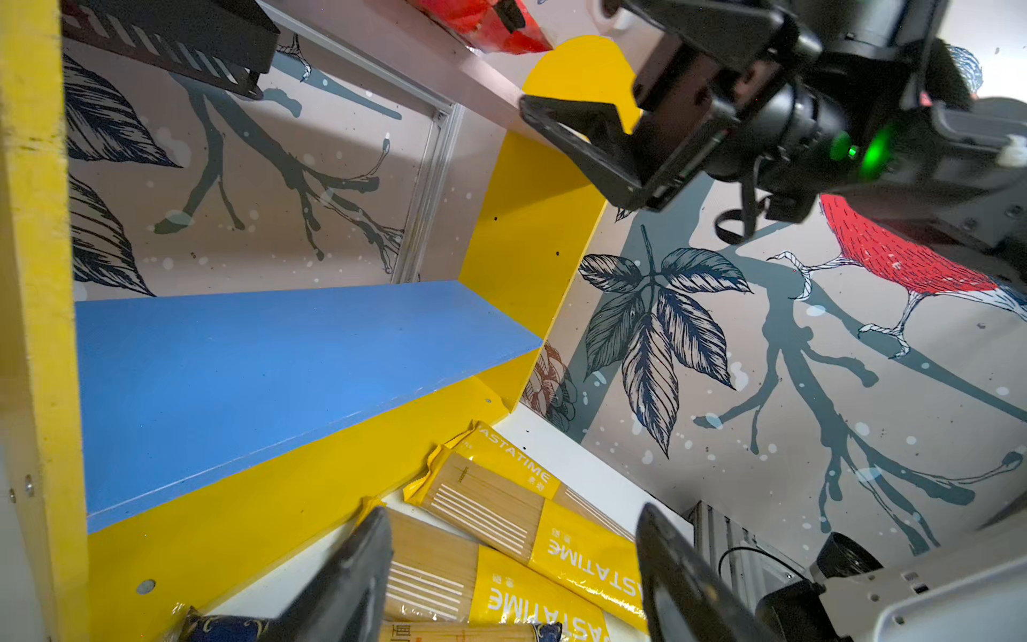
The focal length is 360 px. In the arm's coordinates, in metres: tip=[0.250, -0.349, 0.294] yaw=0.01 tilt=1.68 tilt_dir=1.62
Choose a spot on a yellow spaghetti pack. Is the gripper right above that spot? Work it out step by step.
Yellow spaghetti pack: pixel (533, 529)
Spot straight below the gripper: below the image
Offset right in the image ≈ 0.124 m
Offset up in the image ≈ 0.238 m
Image right, in the arm's axes = (cos(yaw), sin(yaw)) = (cos(0.01), sin(0.01)) = (1.000, 0.010)
Image up, in the arm's axes = (-sin(yaw), cos(yaw)) = (-0.010, 1.000)
Move = offset right × image right + offset up × image up = 0.124 × (1.000, 0.010) + 0.238 × (-0.010, 1.000) = (0.122, 0.239) m
Target = tip + move = (0.250, -0.349) + (0.122, 0.239) = (0.372, -0.110) m
Distance to move = √(0.122² + 0.239²) = 0.268 m
Lined up (within 0.02 m)? 0.268 ≥ 0.02, so no
